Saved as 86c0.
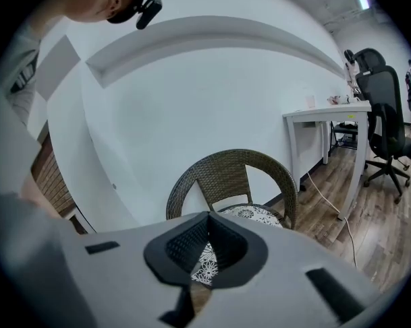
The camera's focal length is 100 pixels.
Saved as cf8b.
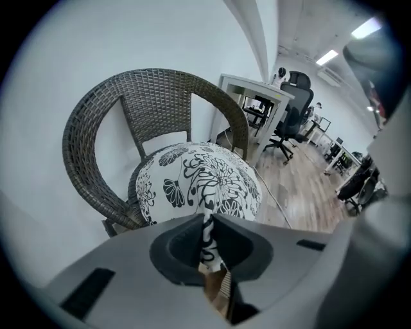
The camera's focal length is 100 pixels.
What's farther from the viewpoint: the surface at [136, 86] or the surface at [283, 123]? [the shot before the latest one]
The surface at [283, 123].

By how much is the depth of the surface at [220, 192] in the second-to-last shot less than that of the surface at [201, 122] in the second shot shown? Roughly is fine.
0.22 m.

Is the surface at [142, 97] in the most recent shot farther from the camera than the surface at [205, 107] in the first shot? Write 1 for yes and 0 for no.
0

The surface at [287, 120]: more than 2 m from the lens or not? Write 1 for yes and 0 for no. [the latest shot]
0

